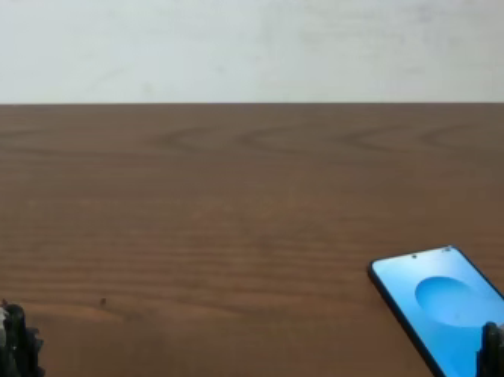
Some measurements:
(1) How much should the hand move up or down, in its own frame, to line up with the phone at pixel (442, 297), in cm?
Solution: Down: 13.8 cm.
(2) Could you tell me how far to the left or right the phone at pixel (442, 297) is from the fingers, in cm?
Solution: Right: 12.1 cm.
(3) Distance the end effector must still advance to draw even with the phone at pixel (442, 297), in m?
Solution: ~0.187 m.
